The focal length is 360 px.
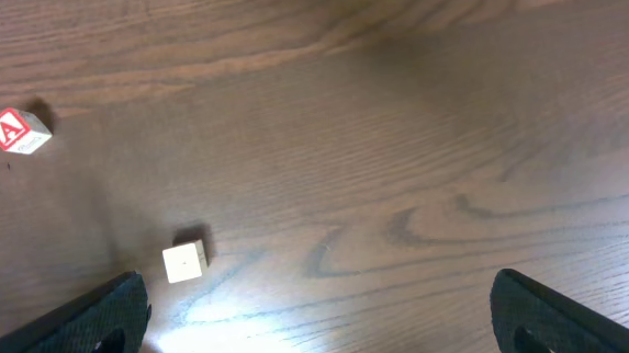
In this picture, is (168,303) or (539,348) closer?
(539,348)

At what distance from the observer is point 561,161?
1.267 feet

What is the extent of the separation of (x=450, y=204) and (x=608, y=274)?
0.191 meters

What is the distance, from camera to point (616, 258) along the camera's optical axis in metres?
0.385

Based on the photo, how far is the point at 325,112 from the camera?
1.217 feet

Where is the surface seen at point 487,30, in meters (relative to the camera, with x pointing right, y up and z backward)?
(0.192, 0.162, -0.387)

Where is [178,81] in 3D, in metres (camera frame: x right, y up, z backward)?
(-0.140, 0.097, -0.362)

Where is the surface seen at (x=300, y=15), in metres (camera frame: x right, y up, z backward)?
(-0.015, 0.171, -0.374)

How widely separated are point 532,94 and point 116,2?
1.493 feet

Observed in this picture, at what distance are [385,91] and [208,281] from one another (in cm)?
26.7

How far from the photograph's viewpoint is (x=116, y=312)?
84mm

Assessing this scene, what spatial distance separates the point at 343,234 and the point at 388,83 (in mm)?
165

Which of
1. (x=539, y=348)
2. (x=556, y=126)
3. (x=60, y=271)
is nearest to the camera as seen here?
(x=539, y=348)

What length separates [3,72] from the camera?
350 millimetres

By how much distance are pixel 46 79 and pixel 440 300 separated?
46.1 centimetres

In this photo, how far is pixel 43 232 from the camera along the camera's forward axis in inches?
13.64

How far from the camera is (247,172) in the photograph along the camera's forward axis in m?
0.363

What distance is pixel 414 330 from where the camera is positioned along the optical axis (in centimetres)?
36.7

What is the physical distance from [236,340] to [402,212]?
210 millimetres

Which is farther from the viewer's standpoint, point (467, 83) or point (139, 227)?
point (467, 83)

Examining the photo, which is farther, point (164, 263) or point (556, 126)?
point (556, 126)

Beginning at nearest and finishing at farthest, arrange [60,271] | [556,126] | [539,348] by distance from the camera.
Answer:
[539,348]
[60,271]
[556,126]

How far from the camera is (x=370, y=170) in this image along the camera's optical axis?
371mm
